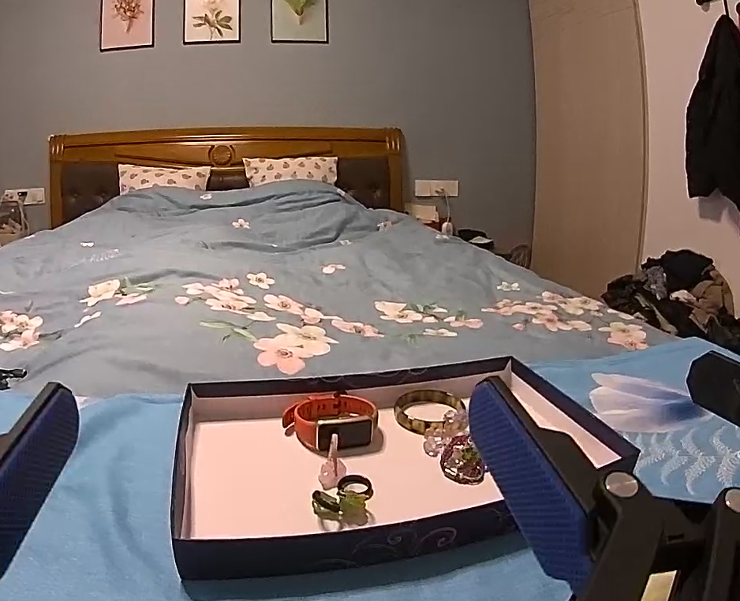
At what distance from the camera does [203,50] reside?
6.855 feet

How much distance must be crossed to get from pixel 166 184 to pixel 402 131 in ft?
4.06

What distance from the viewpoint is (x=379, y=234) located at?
5.694 ft

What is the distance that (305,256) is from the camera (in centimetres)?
142.4

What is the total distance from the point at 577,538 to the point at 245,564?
20.0 centimetres

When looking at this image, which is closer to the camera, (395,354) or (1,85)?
(395,354)

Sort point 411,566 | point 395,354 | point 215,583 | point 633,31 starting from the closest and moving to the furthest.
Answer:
1. point 215,583
2. point 411,566
3. point 395,354
4. point 633,31

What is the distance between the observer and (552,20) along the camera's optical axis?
2257 mm

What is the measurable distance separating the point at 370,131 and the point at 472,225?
2.628 feet

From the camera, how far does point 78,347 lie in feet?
1.93

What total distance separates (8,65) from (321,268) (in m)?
2.15

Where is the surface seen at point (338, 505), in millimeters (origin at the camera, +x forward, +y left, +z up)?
(277, 14, -124)

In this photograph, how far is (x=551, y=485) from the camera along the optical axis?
0.08 m

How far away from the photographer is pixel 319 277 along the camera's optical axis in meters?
1.20

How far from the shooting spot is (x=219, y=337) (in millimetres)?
645

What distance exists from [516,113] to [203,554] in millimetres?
2812

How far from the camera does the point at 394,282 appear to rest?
1.21 metres

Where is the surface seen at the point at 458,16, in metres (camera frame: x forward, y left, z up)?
(2.349, -0.563, 1.541)

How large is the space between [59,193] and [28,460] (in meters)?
2.50

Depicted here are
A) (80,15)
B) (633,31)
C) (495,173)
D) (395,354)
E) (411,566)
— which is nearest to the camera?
(411,566)

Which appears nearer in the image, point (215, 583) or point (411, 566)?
point (215, 583)

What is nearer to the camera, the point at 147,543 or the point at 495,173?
the point at 147,543

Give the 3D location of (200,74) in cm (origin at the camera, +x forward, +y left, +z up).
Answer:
(212.0, 81.3, 112.2)
